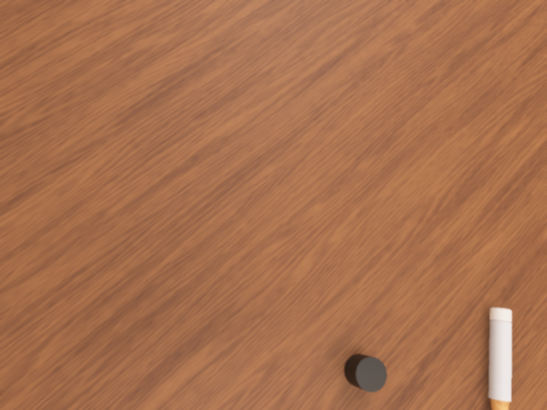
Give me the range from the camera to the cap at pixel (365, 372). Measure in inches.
13.1
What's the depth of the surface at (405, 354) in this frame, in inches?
14.5
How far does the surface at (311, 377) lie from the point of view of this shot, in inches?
13.7
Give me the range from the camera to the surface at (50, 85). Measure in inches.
13.8
